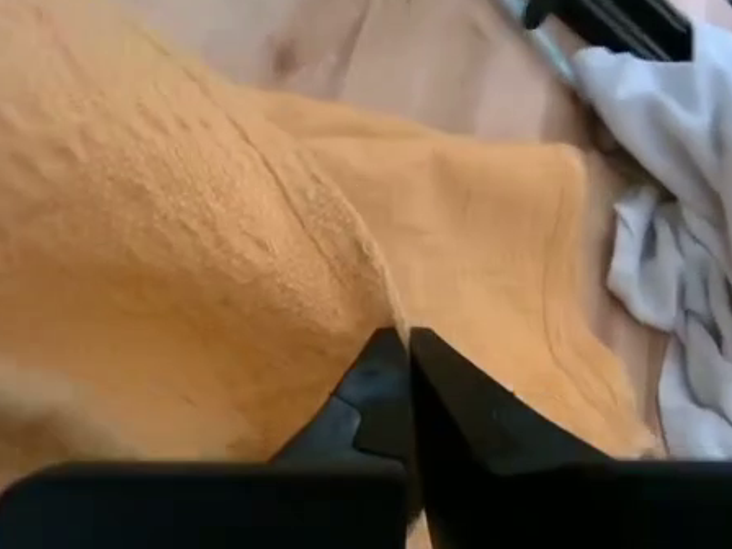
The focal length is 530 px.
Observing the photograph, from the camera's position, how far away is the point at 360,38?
0.890 feet

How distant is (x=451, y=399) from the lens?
7.5 cm

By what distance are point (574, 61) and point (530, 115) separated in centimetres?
5.9

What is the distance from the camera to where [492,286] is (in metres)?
0.246

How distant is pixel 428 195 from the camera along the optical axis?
23.2 cm

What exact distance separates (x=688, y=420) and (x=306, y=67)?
307 millimetres

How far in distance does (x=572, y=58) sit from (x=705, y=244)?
0.477 feet

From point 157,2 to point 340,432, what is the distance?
0.219 m

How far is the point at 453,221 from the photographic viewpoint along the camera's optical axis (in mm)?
238

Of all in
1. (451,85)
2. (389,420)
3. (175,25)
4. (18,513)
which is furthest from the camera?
(451,85)

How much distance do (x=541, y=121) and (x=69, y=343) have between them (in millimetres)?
294

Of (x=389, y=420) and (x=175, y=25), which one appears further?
(x=175, y=25)

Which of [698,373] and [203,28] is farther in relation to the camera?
[698,373]

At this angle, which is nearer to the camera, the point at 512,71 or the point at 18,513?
the point at 18,513

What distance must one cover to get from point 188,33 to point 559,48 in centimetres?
24.5

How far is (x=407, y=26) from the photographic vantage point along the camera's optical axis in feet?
0.953

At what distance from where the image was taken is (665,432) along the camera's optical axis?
1.099ft

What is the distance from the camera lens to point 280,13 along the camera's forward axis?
0.817 feet

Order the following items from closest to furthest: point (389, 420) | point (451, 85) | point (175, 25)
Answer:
point (389, 420) → point (175, 25) → point (451, 85)

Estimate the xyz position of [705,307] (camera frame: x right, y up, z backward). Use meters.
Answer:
(0.209, -0.021, -0.330)

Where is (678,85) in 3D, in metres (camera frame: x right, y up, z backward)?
(0.197, 0.119, -0.335)

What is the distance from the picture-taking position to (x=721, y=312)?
0.323 m

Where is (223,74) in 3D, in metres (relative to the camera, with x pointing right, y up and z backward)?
(-0.062, 0.086, -0.227)
